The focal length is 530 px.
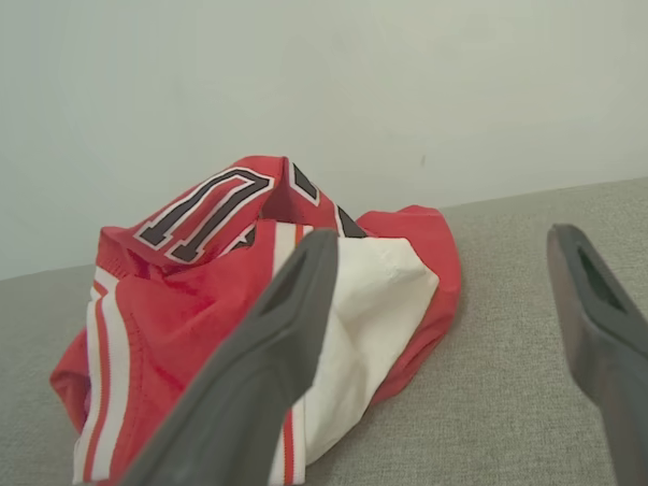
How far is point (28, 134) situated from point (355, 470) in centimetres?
71.1

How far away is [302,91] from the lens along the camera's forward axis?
637mm

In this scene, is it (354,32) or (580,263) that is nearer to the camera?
(580,263)

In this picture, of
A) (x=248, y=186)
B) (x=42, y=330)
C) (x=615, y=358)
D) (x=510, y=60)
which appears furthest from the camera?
(x=510, y=60)

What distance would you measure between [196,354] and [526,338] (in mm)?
162

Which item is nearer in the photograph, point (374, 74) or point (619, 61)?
point (619, 61)

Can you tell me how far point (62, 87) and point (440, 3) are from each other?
480mm

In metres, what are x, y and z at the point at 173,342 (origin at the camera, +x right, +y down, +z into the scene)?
(-0.059, 0.041, 0.238)

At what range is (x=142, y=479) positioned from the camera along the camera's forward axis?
2.71 inches

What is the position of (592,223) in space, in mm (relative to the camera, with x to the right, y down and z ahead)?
(196, -14, 354)

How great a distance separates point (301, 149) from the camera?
0.668 meters

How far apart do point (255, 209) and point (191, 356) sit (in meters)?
0.071

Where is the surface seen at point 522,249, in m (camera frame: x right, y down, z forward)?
(0.138, 0.005, 0.350)

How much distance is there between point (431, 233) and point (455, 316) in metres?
0.060

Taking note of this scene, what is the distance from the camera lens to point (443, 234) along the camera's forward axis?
1.112 ft

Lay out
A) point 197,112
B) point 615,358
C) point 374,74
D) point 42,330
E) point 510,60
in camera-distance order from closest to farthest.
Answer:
point 615,358 < point 42,330 < point 510,60 < point 374,74 < point 197,112

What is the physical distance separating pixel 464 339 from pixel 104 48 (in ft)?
1.962

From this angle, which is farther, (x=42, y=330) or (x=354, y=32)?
(x=354, y=32)

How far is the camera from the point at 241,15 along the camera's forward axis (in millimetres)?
624

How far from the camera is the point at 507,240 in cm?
37.0

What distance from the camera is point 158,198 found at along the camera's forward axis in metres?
0.763

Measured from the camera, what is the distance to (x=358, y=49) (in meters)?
0.595

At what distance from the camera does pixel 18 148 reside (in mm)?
802
